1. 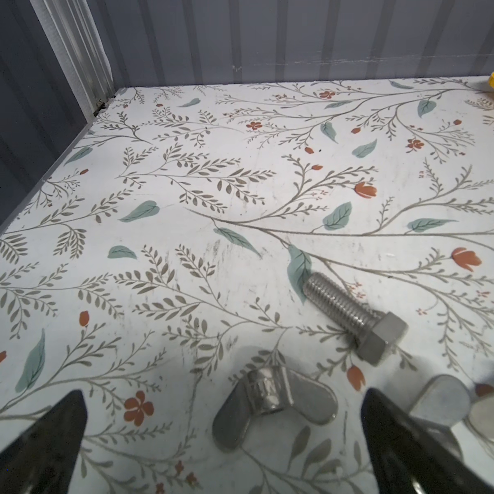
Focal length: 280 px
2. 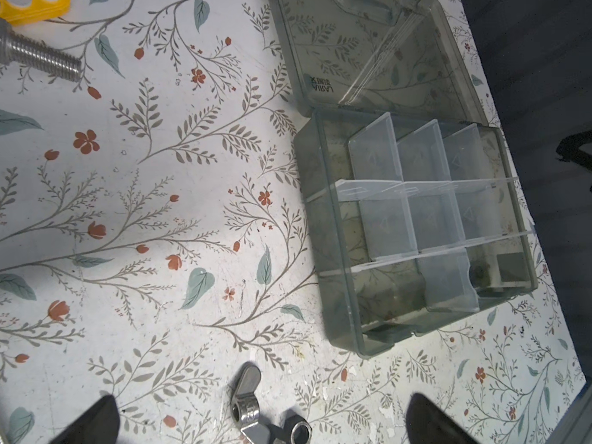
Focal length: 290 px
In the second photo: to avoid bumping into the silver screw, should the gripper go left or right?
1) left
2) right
2

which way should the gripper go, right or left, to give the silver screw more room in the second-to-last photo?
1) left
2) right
1

